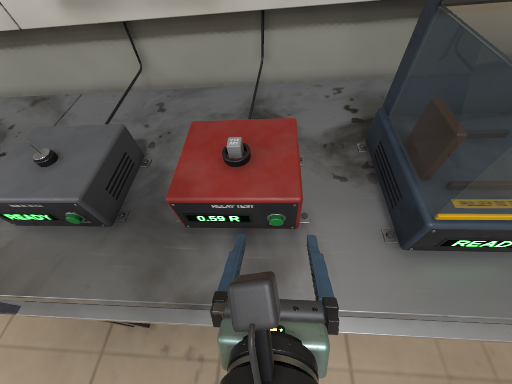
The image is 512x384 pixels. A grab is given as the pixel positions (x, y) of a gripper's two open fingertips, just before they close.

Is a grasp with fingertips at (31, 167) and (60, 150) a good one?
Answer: Yes

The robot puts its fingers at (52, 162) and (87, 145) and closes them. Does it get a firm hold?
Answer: No

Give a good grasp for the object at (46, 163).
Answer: [[32, 168], [61, 150]]

